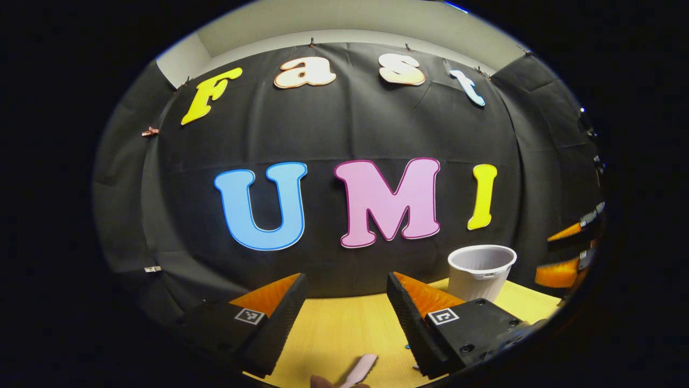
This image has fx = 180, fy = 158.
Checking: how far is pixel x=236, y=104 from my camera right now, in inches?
Approximately 18.2 in
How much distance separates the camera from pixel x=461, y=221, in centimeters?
Approximately 54.4 cm
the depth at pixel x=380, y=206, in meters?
Approximately 0.509 m
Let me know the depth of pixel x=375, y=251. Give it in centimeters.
Approximately 53.7 cm
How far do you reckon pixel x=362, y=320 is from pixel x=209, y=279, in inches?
Approximately 25.3 in
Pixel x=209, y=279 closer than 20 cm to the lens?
Nope
